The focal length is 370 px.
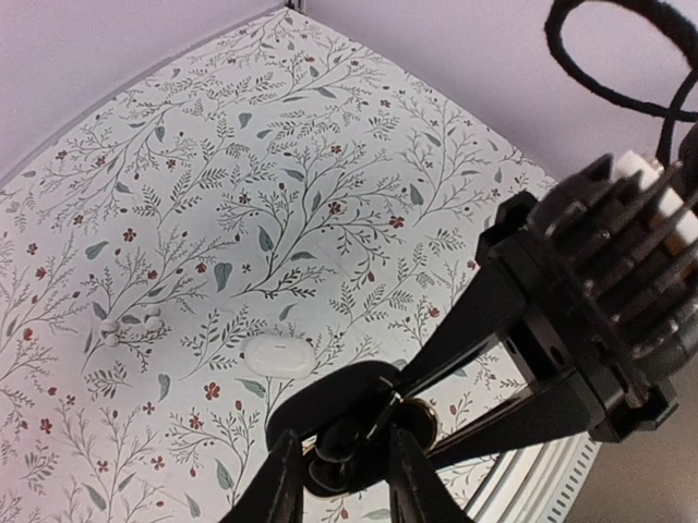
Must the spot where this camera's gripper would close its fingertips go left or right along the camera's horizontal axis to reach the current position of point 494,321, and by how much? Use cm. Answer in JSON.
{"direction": "right", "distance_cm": 4.9}

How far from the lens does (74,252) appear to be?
0.356m

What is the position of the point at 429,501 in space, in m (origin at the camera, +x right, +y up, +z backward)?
(0.016, -0.047, -0.060)

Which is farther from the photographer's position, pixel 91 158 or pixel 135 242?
pixel 91 158

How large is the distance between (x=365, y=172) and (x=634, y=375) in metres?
0.404

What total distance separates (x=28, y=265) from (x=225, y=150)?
292 mm

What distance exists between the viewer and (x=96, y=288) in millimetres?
345

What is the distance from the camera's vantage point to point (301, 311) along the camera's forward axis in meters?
0.376

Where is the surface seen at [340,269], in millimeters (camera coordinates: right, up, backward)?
(-5, -14, -402)

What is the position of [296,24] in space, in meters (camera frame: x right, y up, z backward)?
(-0.092, 0.427, -0.591)

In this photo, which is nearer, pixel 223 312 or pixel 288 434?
pixel 288 434

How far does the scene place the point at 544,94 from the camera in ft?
1.605

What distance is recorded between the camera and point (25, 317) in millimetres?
313

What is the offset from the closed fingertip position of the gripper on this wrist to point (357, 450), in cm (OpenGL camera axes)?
(0.3, -0.9, -1.2)

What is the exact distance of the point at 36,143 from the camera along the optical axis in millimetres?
403

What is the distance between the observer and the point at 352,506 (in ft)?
0.987

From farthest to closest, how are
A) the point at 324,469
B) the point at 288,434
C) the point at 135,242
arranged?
1. the point at 135,242
2. the point at 324,469
3. the point at 288,434

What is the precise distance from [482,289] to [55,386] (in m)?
0.413

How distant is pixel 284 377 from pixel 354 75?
459mm

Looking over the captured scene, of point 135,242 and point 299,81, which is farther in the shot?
point 299,81

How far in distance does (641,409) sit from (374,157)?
16.91 inches

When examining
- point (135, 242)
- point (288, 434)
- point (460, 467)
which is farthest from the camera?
point (135, 242)

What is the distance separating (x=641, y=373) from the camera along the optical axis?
0.296 ft

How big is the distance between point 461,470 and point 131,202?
0.479m

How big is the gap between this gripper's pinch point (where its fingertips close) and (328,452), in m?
0.013

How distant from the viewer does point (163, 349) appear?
33.4 cm

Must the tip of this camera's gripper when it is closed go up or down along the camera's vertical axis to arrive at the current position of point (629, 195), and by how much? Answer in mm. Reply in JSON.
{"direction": "up", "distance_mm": 60}
